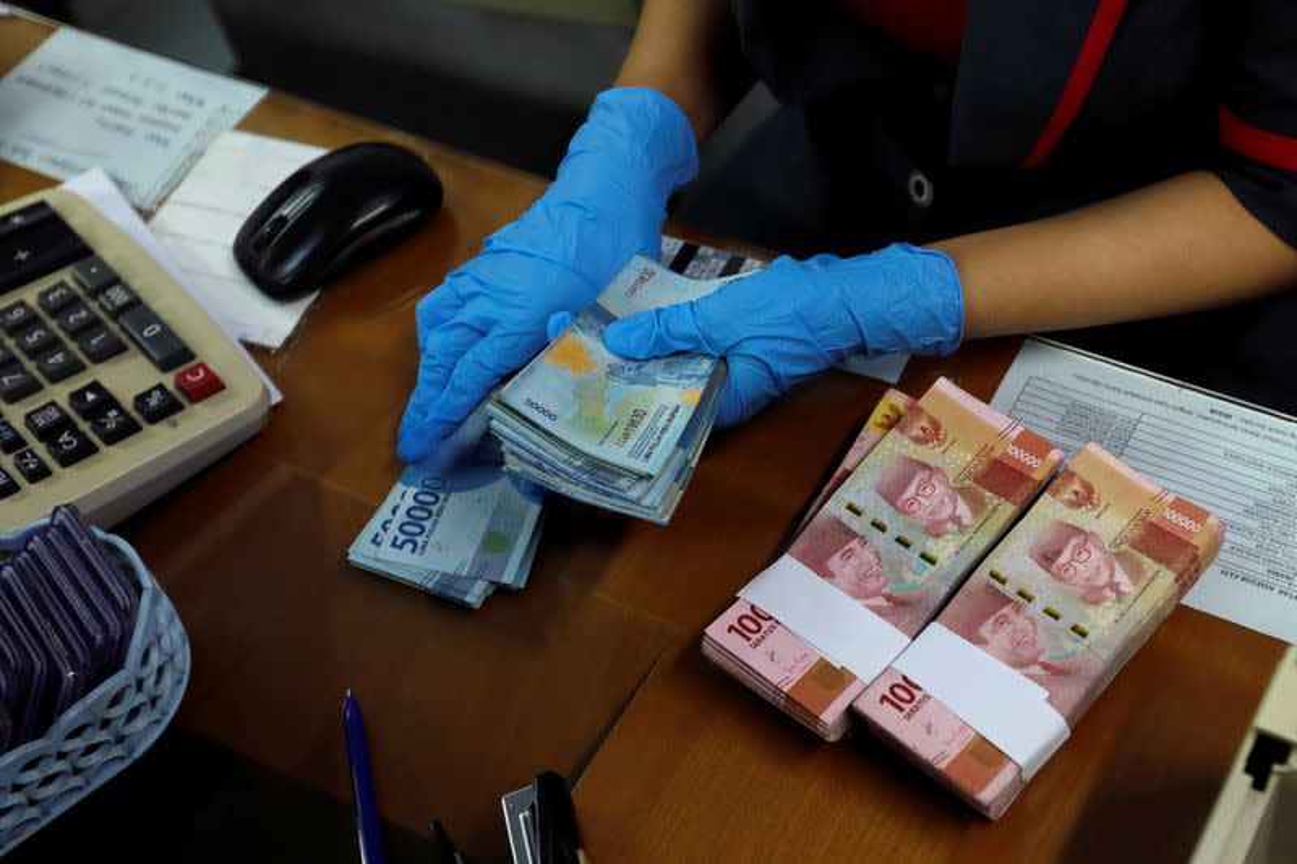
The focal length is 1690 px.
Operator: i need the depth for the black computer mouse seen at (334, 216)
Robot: 78.7 cm
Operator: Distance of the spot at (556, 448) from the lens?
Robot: 66.6 cm
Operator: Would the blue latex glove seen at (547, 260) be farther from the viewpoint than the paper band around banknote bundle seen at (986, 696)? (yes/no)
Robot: Yes
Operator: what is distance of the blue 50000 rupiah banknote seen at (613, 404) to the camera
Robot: 68.4 cm
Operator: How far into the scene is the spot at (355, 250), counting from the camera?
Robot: 79.8 cm
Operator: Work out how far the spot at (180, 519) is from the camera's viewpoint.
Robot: 71.9 cm
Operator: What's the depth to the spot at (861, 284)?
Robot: 73.2 cm
